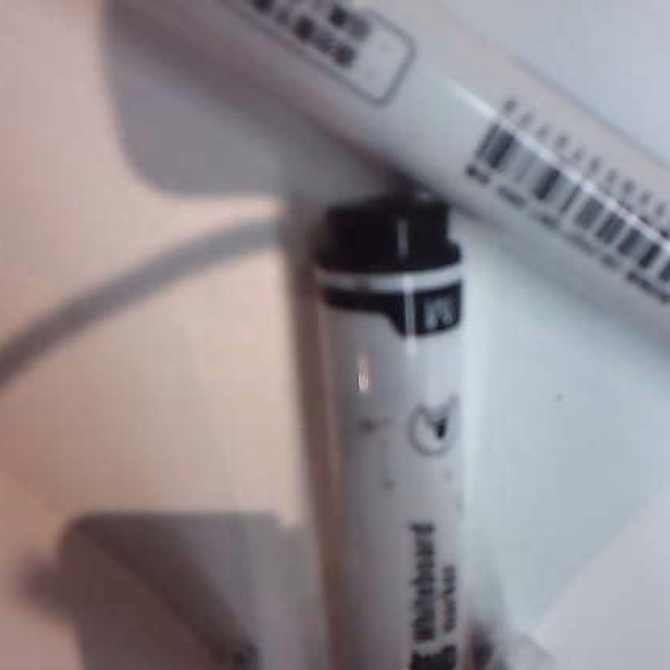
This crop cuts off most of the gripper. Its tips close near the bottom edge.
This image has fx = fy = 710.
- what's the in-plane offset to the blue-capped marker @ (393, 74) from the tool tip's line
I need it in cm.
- Roughly 0.5 centimetres right and 7.1 centimetres up.
